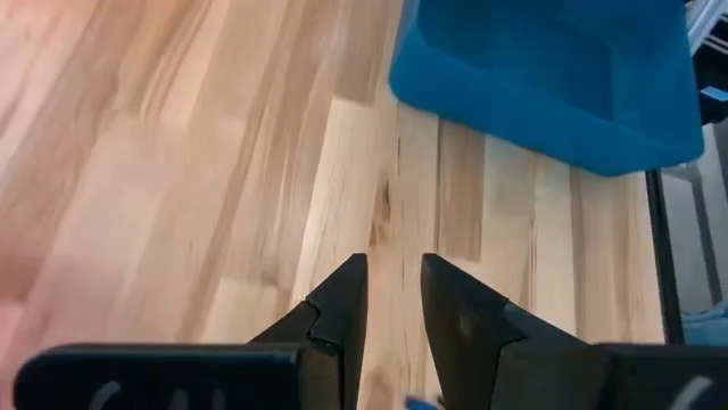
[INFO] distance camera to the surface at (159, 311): 0.205 metres
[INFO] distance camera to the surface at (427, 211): 0.273 metres
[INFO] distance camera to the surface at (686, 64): 0.315 metres
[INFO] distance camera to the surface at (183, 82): 0.245 metres
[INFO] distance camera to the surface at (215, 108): 0.247 metres
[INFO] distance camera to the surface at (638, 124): 0.339 metres
